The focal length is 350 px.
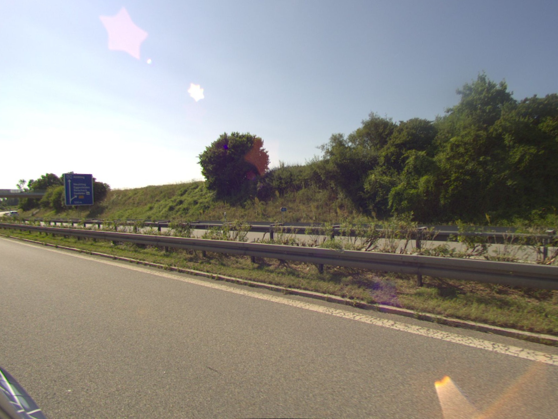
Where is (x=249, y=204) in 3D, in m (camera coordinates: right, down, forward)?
(-2.92, -0.53, 34.84)

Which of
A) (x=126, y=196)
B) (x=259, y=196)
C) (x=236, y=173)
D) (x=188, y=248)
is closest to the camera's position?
(x=188, y=248)

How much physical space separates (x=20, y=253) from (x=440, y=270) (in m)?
15.8

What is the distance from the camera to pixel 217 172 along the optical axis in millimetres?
39617

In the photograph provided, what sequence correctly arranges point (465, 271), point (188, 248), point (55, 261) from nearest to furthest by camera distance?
point (465, 271), point (188, 248), point (55, 261)

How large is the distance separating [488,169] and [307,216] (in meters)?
13.0

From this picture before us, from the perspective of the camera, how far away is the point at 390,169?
78.9 ft

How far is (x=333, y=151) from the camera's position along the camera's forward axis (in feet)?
101

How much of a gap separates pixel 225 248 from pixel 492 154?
61.7ft

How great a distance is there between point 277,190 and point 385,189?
13.1 m

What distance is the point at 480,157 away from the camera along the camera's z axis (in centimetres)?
2098

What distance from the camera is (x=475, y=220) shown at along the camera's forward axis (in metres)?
19.6

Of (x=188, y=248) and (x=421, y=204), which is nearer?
(x=188, y=248)

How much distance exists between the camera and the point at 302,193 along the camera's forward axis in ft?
101

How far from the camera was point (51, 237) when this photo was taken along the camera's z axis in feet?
63.7

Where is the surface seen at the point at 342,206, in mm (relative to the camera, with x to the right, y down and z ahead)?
(4966, -255, 27272)

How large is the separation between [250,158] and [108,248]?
2617 cm

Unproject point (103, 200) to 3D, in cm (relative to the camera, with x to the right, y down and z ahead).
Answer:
(-3443, -163, 6853)

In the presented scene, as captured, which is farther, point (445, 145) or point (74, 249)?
point (445, 145)

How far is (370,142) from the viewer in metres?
28.4

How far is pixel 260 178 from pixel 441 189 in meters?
18.7

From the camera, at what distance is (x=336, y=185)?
27452mm

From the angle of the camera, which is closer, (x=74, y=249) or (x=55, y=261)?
(x=55, y=261)
